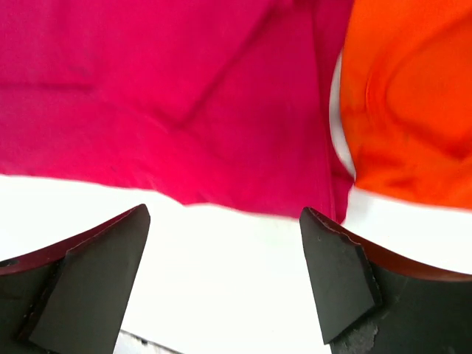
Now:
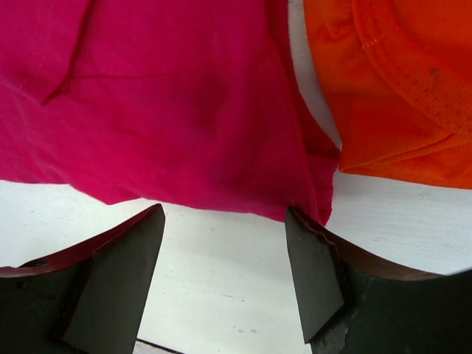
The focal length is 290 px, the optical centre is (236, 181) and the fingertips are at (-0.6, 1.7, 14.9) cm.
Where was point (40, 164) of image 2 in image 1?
[136, 173]
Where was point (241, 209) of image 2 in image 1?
[285, 215]
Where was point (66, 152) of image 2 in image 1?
[164, 165]
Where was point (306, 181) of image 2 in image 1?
[331, 197]
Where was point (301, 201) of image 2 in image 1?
[324, 210]
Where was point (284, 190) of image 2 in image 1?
[316, 202]
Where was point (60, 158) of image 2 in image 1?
[158, 170]
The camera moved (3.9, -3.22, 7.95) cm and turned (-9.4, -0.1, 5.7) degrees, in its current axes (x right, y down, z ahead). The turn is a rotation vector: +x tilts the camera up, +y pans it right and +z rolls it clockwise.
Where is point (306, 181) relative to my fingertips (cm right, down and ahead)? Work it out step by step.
In image 1: (331, 197)
Lens distortion: small
With the camera's turn undone = (331, 197) rotated by (9.4, 0.1, -5.7) degrees = (331, 140)
Disparity in y = 140 - 181 = -41 px
Pixels from centre = 140 - 181 = -41 px
Depth = (focal length · move down - pixels from centre · move ahead) / disparity = (290 · (-3.22) - (-41) · 7.95) / (-41) = (-933.8 - (-325.95)) / (-41) = -607.85 / (-41) = 14.8 cm
Right of the camera = (x - centre x) · depth / focal length = (306 - 236) · 14.8 / 290 = 3.6 cm
Down from the camera = (y - centre y) · depth / focal length = (181 - 181) · 14.8 / 290 = 0.0 cm
Offset = (right, down, depth) - fingertips = (3.6, 0.0, 14.8) - (-0.6, 1.7, 14.9) = (4.2, -1.7, -0.1) cm
Is that point where the fingertips would close? maybe
